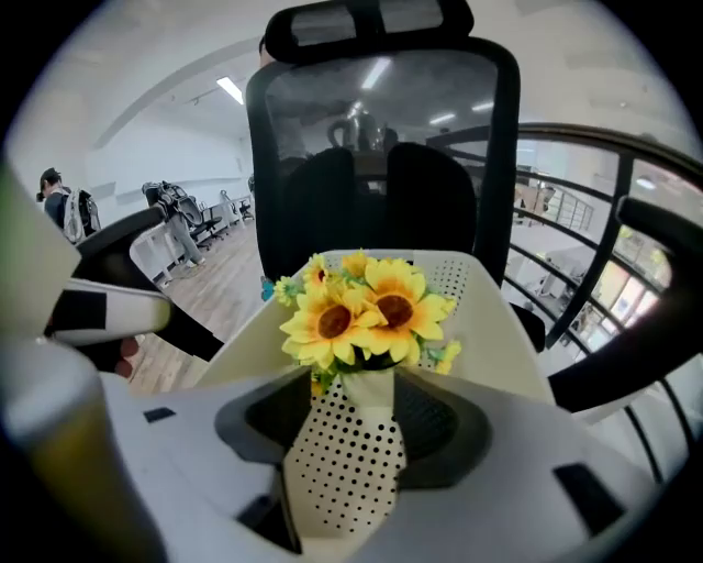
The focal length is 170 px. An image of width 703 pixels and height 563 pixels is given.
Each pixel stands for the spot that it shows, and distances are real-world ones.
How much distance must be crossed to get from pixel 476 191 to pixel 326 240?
26.6 cm

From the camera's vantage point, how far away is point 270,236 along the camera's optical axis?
31.6cm

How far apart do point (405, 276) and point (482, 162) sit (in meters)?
0.244

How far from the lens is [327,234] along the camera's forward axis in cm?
29.7

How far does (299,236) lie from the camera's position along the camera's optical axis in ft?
1.019

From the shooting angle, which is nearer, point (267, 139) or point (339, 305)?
point (339, 305)

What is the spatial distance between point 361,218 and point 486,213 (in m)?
0.203

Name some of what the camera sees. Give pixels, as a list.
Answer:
- cream perforated basket (493, 330)

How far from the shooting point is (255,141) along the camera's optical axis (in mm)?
247

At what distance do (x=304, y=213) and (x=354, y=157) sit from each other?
0.431 feet

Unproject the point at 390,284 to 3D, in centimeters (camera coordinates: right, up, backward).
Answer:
(3.2, -0.1, -13.3)

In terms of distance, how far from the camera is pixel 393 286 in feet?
0.433

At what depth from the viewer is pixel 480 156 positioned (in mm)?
178

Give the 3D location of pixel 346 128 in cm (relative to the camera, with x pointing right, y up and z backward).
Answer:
(-0.8, 26.1, -21.9)

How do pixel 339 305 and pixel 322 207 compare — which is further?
pixel 322 207

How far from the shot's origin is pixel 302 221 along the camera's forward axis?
296 millimetres

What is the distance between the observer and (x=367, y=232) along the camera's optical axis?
28.0cm

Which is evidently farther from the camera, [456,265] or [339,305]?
[456,265]
